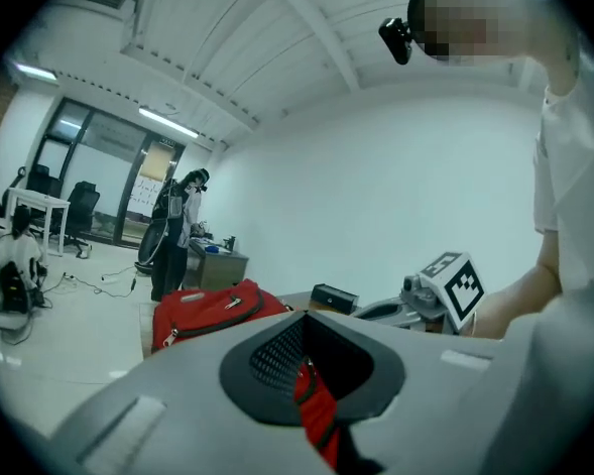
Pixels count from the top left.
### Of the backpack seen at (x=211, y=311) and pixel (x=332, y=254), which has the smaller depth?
The backpack seen at (x=211, y=311)

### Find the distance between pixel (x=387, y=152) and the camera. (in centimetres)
96 cm

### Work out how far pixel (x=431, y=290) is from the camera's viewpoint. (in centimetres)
15 cm

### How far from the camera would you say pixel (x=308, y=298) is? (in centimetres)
86 cm

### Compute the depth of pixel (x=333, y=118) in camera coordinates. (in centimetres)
133 cm

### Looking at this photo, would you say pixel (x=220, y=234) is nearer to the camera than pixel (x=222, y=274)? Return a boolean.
False

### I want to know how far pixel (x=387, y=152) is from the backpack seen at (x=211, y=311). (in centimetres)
136 cm

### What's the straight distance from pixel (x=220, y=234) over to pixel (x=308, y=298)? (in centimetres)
190 cm

